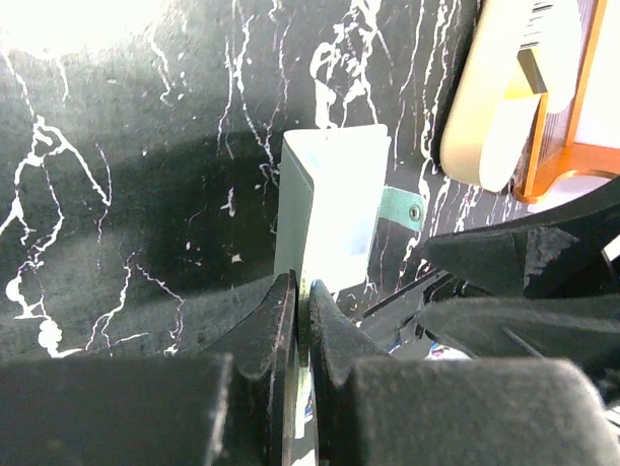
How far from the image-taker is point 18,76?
13.1 cm

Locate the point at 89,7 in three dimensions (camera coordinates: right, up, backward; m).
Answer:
(-0.078, 0.080, -0.139)

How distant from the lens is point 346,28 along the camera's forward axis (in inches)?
9.18

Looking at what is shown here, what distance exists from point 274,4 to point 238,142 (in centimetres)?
6.9

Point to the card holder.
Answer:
(334,194)

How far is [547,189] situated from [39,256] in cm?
58.9

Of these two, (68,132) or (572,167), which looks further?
(572,167)

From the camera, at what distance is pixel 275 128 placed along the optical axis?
0.718 feet

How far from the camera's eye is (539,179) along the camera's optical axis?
56.1cm

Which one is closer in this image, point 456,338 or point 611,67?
point 456,338

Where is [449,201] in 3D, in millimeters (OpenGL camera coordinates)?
(147, 33, -421)

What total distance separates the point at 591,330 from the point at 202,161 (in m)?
0.185

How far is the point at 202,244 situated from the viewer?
0.208m

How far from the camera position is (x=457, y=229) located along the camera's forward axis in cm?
46.1

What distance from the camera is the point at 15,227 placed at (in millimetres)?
145

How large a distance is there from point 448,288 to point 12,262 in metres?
0.443

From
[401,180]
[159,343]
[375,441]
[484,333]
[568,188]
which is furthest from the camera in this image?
[568,188]

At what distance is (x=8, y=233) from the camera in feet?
0.471
